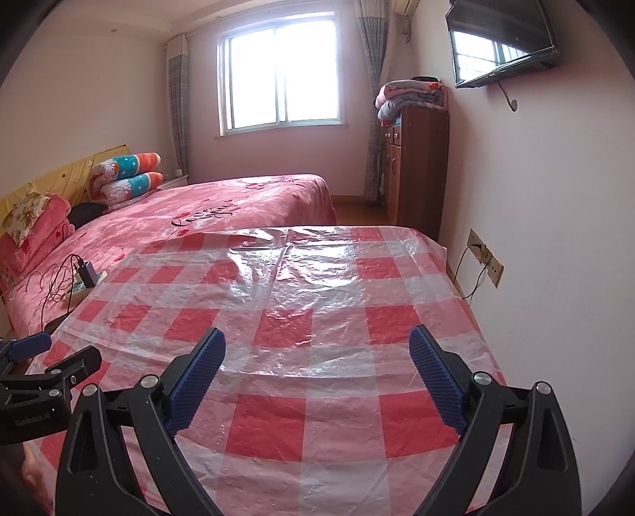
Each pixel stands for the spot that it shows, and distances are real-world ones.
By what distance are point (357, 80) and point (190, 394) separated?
2.660 metres

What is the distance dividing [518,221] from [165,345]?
0.949 m

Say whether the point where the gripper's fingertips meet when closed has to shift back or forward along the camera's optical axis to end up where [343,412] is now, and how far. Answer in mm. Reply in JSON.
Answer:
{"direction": "forward", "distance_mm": 30}

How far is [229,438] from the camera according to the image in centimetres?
13.8

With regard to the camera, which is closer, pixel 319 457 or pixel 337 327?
pixel 319 457

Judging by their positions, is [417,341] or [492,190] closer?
[417,341]

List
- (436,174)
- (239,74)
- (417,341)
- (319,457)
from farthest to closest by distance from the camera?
(239,74)
(436,174)
(319,457)
(417,341)

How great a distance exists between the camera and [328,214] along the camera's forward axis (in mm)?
1611

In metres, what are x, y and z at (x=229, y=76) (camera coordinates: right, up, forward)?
(-1.049, 2.185, 2.094)

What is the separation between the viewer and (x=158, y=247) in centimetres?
45.2

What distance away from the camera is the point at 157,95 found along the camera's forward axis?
199.4cm

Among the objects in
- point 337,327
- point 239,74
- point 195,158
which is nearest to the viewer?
point 337,327

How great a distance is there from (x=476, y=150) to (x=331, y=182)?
70.15 inches

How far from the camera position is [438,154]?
1.248m

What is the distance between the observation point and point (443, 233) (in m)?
1.383

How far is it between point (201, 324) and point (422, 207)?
4.841 ft

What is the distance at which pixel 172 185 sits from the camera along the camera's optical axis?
2209 mm

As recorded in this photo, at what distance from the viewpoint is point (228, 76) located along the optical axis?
209.1 centimetres

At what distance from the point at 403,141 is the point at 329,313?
1341 millimetres

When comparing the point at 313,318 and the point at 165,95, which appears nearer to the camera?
the point at 313,318

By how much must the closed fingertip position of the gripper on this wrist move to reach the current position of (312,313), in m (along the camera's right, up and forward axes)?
(-0.009, -0.018, 0.133)

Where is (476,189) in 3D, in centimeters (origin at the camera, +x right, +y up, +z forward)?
(71.8, 33.7, 91.7)

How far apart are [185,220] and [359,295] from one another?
2.857 ft

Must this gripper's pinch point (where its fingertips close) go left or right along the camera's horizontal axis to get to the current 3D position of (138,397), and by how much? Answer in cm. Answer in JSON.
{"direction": "left", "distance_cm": 6.0}

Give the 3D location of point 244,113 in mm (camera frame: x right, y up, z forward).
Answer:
(-877, 1735, 2364)

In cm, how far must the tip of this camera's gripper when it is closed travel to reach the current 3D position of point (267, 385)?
9.6

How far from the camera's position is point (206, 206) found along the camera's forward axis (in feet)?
3.401
